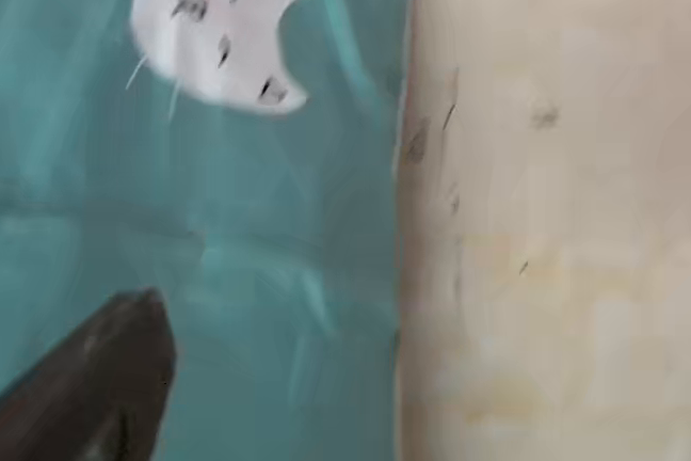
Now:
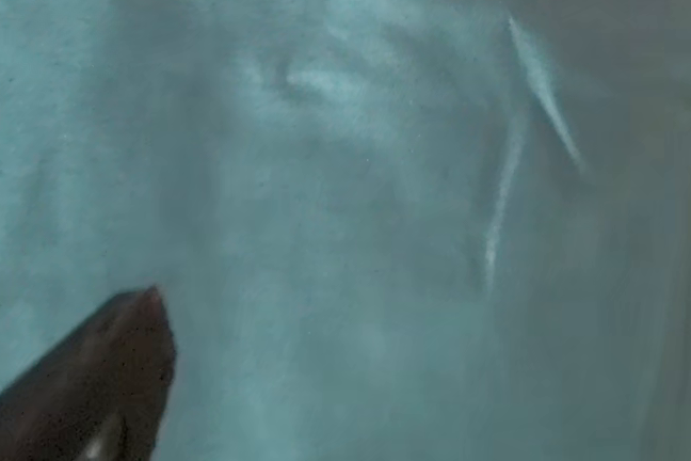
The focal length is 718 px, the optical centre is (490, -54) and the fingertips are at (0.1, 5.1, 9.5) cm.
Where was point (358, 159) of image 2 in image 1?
[219, 340]
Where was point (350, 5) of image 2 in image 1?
[214, 257]
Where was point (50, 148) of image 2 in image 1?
[36, 335]
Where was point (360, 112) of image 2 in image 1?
[220, 314]
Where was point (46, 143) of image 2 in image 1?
[33, 332]
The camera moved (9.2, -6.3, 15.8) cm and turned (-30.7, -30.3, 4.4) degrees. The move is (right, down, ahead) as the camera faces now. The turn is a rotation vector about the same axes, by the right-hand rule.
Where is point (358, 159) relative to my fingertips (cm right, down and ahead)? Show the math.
In image 1: (219, 340)
Lens distortion: small
With the camera's turn undone = (219, 340) rotated by (30.7, 30.3, -4.4) degrees = (641, -89)
Shift in x = 641 - 358 = 283 px
Pixels from centre = 641 - 490 = 151 px
Depth = (focal length * move right - pixels from centre * move ahead) / shift = (718 * 9.2 - 151 * 15.8) / 283 = (6605.6 - 2385.8) / 283 = 4219.8 / 283 = 14.9 cm
Right of the camera: about -2.8 cm
Down from the camera: about 4.1 cm
From the fingertips = (right, down, depth) - fingertips = (-2.8, 4.1, 14.9) - (0.1, 5.1, 9.5) = (-2.9, -1.0, 5.4) cm
Between the fingers? no
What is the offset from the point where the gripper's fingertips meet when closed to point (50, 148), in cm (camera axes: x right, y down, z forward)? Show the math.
In image 1: (36, 335)
Lens distortion: small
With the camera's turn undone = (36, 335) rotated by (30.7, 30.3, -4.4) degrees = (504, -99)
Shift in x = 504 - 50 = 454 px
Pixels from centre = 504 - 490 = 14 px
Depth = (focal length * move right - pixels from centre * move ahead) / shift = (718 * 9.2 - 14 * 15.8) / 454 = (6605.6 - 221.2) / 454 = 6384.4 / 454 = 14.1 cm
Right of the camera: about -8.7 cm
Down from the camera: about 3.7 cm
From the fingertips = (right, down, depth) - fingertips = (-8.7, 3.7, 14.1) - (0.1, 5.1, 9.5) = (-8.8, -1.4, 4.6) cm
Between the fingers? no
